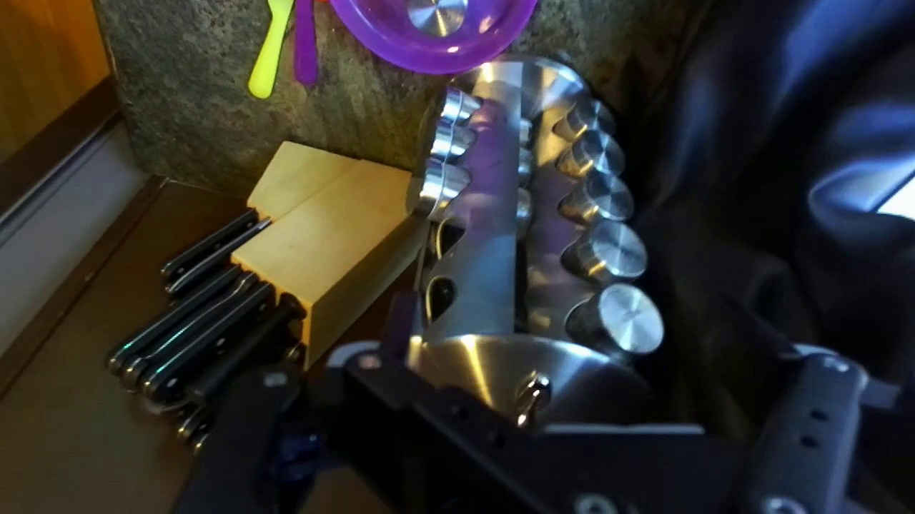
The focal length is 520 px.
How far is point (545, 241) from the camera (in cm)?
37.8
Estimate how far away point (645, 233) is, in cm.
41.4
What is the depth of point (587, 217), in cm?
37.2
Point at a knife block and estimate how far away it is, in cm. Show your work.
Location: (329, 222)
Endpoints: (260, 177), (381, 293)
Span in pixels = √((381 − 260)² + (293 − 177)²) = 168 px
True span ≈ 17.6 cm
Depth = focal length × true span ÷ span in pixels = 520 × 17.6 ÷ 168 = 54.5 cm
